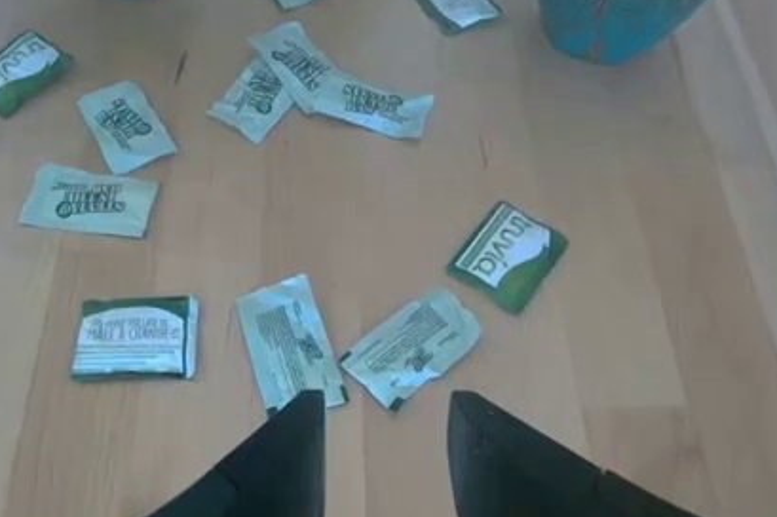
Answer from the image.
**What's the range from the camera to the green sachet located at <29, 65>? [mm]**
~339mm

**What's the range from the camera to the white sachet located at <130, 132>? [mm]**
~322mm

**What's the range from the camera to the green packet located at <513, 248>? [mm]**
~296mm

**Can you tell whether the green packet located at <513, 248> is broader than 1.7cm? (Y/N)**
Y

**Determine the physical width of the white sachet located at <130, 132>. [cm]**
~3.4cm

